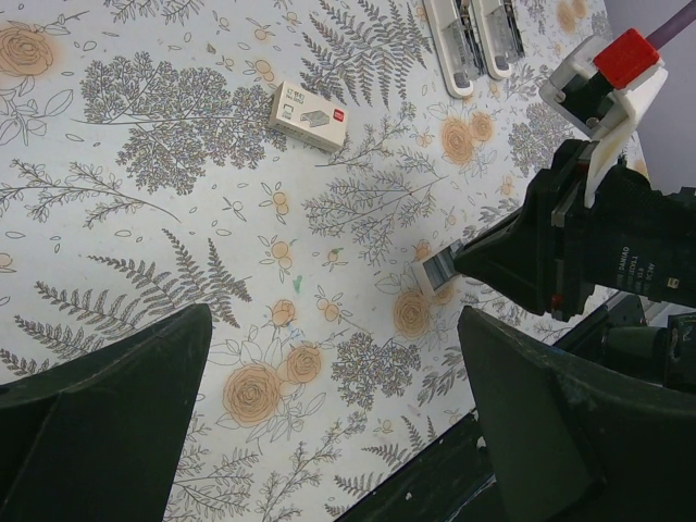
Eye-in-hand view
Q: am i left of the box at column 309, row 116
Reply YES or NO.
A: NO
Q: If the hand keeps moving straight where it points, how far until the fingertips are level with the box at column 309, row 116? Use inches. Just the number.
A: 7.6
